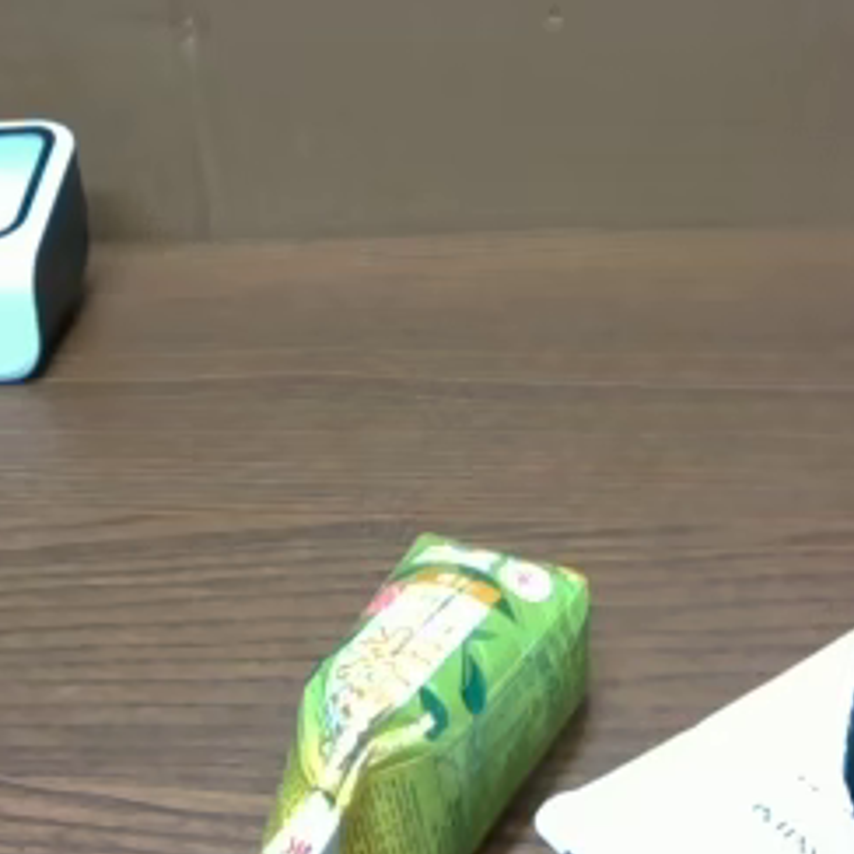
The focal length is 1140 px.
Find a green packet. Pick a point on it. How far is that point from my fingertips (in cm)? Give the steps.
Where the fingertips would meet: at (292, 691), depth ~ 9.5 cm
Green packet: at (439, 698), depth ~ 26.3 cm
Forward = object depth - fingertip depth = 26.3 - 9.5 = 16.8 cm
Right of the fingertips ~ 3.4 cm
Down from the fingertips ~ 6.3 cm
Distance = sqrt(forward**2 + right**2 + down**2) = sqrt(16.8**2 + 3.4**2 + 6.3**2) = 18.3 cm
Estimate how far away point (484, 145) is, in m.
0.60
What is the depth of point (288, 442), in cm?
46.1
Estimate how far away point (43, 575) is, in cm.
40.0
